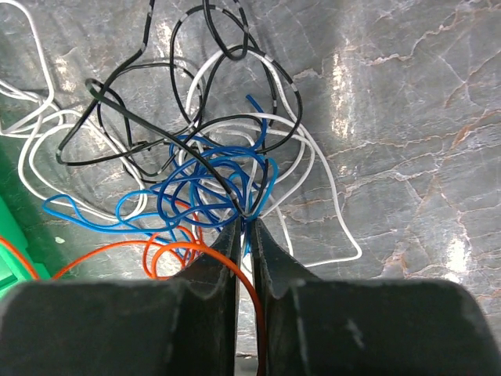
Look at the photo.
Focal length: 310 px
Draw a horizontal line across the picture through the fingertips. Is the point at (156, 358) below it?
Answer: Yes.
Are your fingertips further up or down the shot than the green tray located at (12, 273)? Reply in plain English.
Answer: In the shot, the fingertips appear further up.
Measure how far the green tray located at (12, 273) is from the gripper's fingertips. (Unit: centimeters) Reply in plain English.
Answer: 14.8 cm away.
